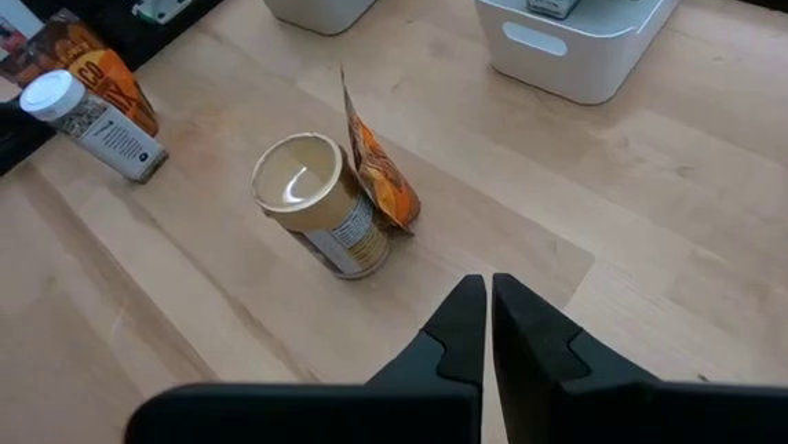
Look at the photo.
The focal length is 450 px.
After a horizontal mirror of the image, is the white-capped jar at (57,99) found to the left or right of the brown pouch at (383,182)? right
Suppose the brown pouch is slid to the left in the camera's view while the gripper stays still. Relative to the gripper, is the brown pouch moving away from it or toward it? away from it
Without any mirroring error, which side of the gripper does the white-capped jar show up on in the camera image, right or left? left
